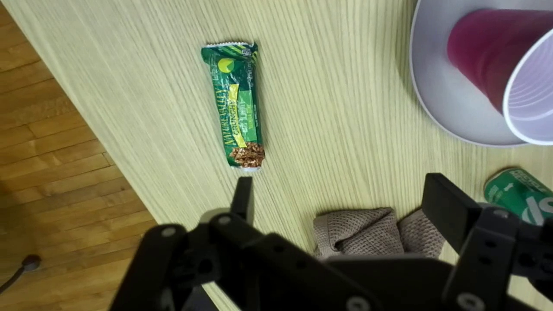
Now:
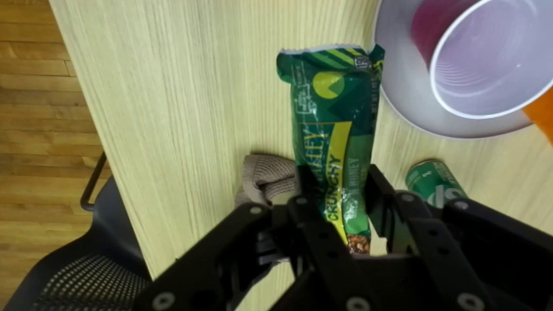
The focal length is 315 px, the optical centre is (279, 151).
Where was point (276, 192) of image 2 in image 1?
[356, 248]
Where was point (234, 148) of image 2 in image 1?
[299, 214]
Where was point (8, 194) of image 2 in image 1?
[84, 287]
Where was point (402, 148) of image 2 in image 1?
[471, 166]
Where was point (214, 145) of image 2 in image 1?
[278, 217]
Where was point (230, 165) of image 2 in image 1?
[298, 231]
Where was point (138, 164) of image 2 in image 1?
hidden
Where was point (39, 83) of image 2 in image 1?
[86, 180]
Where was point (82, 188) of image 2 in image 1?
hidden
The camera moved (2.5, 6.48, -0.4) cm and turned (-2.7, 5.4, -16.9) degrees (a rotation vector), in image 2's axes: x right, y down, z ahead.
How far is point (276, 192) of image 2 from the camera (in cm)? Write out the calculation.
Match in image 1: (356, 248)
Lens distortion: small
With the camera's turn undone = (356, 248) rotated by (2.7, -5.4, 16.9) degrees = (296, 244)
Parallax in y = 244 - 192 = 52 px
Pixels from centre = 244 - 151 = 93 px
Depth = (focal length · move down - pixels from centre · move ahead) / parallax = (315 · 6.48 - 93 · (-0.4)) / 52 = (2041.2 - (-37.2)) / 52 = 2078.4 / 52 = 40.0 cm
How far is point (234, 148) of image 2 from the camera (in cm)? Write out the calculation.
Match in image 1: (299, 214)
Lens distortion: small
With the camera's turn undone = (299, 214) rotated by (2.7, -5.4, 16.9) degrees = (253, 198)
Parallax in y = 198 - 148 = 50 px
Pixels from centre = 198 - 151 = 47 px
Depth = (focal length · move down - pixels from centre · move ahead) / parallax = (315 · 6.48 - 47 · (-0.4)) / 50 = (2041.2 - (-18.8)) / 50 = 2060 / 50 = 41.2 cm
